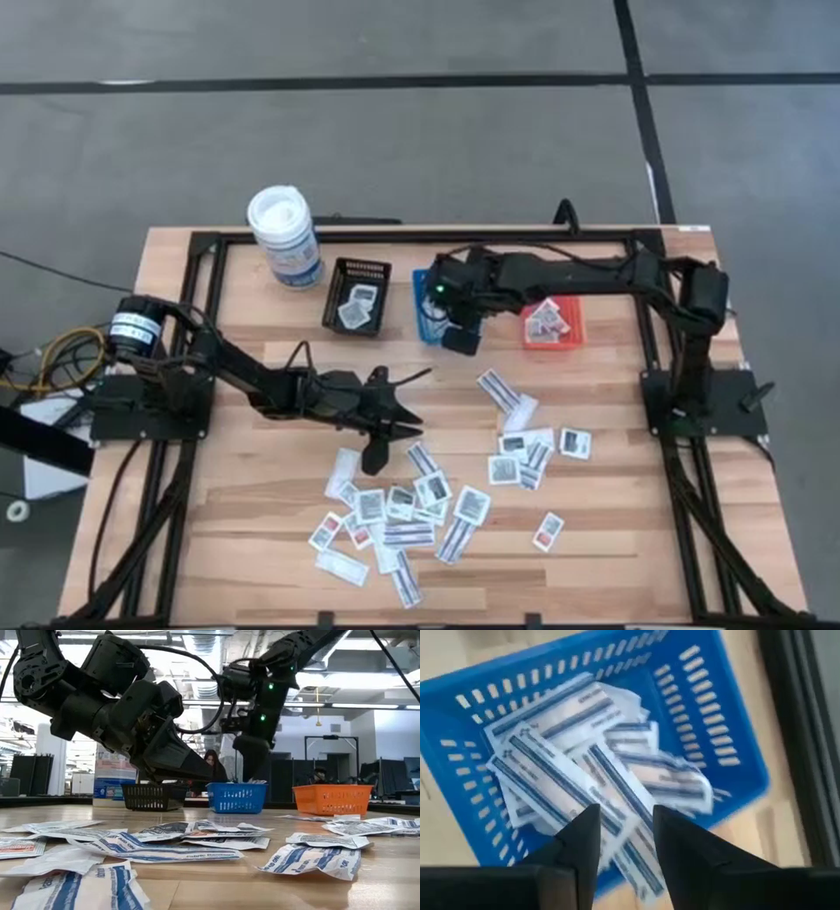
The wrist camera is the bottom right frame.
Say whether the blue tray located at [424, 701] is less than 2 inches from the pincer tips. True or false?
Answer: false
